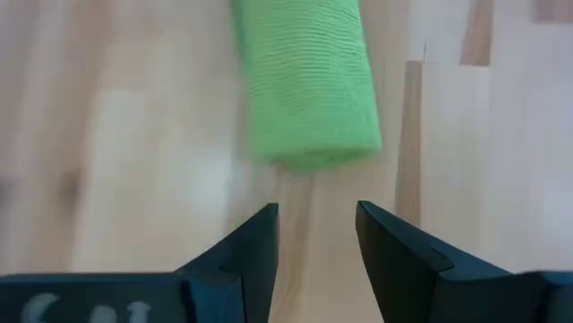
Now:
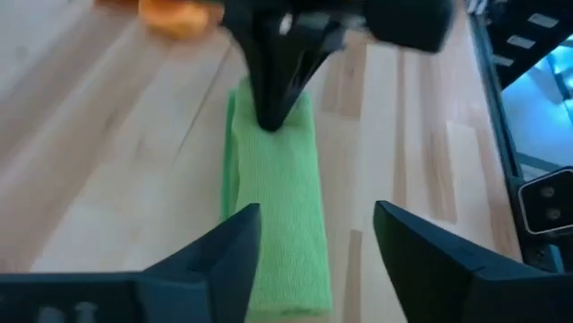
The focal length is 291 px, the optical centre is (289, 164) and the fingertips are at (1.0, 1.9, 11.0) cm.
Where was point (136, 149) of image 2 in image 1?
[141, 20]
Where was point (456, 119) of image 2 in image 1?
out of view
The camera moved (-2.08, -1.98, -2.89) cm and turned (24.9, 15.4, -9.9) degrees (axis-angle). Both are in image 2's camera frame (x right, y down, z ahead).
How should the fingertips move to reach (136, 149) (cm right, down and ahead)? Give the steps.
Same point in image 1: (141, 20)
Lens distortion: small
Corrected for the turn = (141, 20) rotated by (-24.9, -15.4, 9.9) degrees = (74, 115)
Parallax in x = 74 − 136 = -62 px
Pixels from centre = 74 − 289 = -215 px
Depth = (focal length × move right − pixels from centre × move ahead) ÷ parallax = (291 × (-2.08) − (-215) × (-2.89)) ÷ (-62) = (-605.28 − 621.35) ÷ (-62) = -1226.63 ÷ (-62) = 19.8 cm
Right of the camera = (x − centre x) × depth ÷ focal length = (136 − 289) × 19.8 ÷ 291 = -10.4 cm
Down from the camera = (y − centre y) × depth ÷ focal length = (149 − 164) × 19.8 ÷ 291 = -1.0 cm
Offset = (right, down, depth) − fingertips = (-10.4, -1.0, 19.8) − (1.0, 1.9, 11.0) = (-11.4, -2.9, 8.8) cm
Would the fingertips close on that exact spot? no
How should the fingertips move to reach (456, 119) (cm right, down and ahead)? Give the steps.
Same point in image 1: out of view, so can't triangulate
Depth ≈ 29.8 cm
Right of the camera ≈ 17.3 cm
Down from the camera ≈ -4.6 cm
Offset = (right, down, depth) − fingertips = (17.3, -4.6, 29.8) − (1.0, 1.9, 11.0) = (16.3, -6.5, 18.8) cm
Would the fingertips close on that exact spot? no
